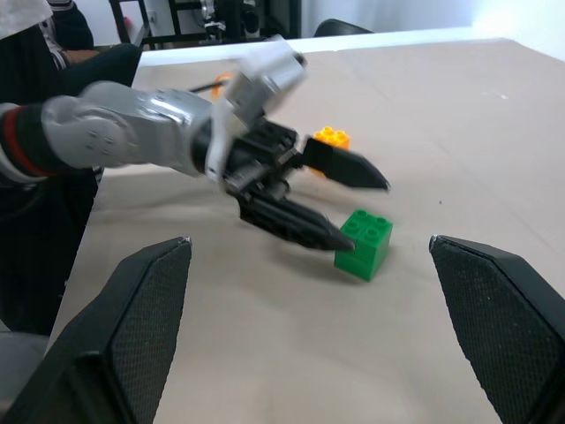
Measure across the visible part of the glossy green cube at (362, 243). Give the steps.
Real size ≈ 4.6 cm
Opposite edges: (350, 272), (375, 215)
Apparent size = √((375 - 350)² + (272 - 215)²) = 62 px
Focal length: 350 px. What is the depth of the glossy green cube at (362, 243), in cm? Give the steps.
Depth = focal length · real size / apparent size = 350 · 4.6 / 62 = 26.0 cm
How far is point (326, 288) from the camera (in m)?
0.252
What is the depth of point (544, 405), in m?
0.062
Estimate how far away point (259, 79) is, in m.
0.203
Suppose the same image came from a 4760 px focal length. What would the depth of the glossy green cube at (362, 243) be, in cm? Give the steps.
Depth = focal length · real size / apparent size = 4760 · 4.6 / 62 = 353.2 cm
